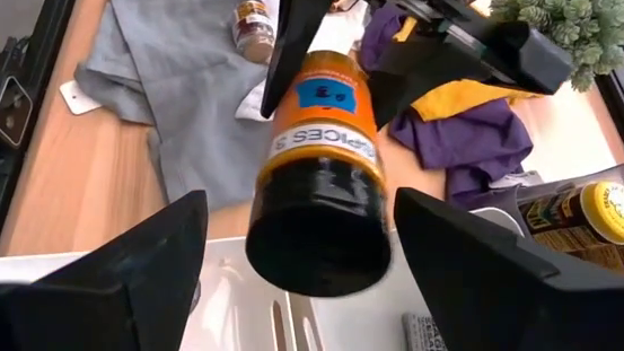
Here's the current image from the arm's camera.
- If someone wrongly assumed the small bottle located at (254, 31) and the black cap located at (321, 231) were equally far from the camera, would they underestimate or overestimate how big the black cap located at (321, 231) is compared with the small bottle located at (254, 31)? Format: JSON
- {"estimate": "overestimate"}
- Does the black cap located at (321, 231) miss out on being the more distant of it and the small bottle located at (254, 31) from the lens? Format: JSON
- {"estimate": "yes"}
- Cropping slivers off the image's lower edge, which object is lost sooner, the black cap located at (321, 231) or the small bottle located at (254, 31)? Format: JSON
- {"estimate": "the black cap"}
